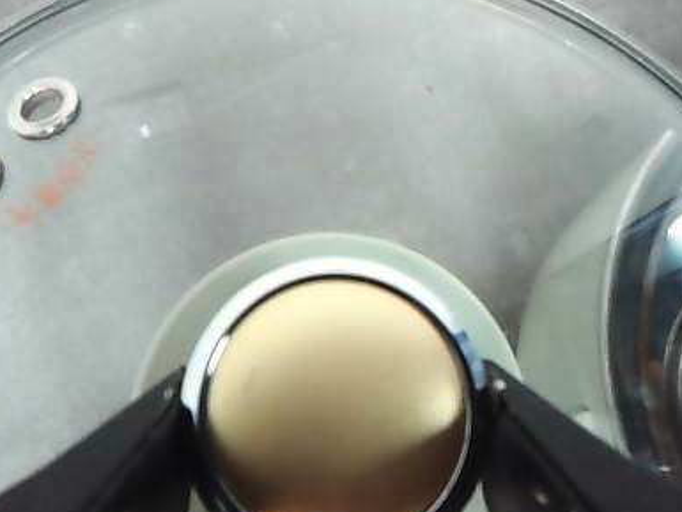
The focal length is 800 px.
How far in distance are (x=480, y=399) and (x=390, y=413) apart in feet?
0.051

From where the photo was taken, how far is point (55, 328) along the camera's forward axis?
15.59 inches

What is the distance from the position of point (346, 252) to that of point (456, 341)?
2.8 cm

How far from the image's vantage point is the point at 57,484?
0.092 m

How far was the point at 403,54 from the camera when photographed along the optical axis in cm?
41.4

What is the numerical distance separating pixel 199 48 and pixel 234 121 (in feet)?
0.133

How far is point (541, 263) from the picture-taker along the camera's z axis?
0.390 meters

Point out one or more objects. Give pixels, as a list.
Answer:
- glass lid (286, 121)

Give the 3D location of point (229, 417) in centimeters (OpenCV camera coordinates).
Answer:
(-1.5, 2.2, 11.0)

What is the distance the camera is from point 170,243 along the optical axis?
40.8 cm

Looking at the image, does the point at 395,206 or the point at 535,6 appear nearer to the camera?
the point at 535,6

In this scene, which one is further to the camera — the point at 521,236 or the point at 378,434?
the point at 521,236

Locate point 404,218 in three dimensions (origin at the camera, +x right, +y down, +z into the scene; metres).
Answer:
(0.033, -0.019, 0.410)

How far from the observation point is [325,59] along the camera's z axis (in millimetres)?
416

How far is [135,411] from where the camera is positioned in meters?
0.111

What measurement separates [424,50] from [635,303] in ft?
0.631

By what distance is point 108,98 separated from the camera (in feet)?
1.311

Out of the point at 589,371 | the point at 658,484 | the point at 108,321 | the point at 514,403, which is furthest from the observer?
the point at 108,321
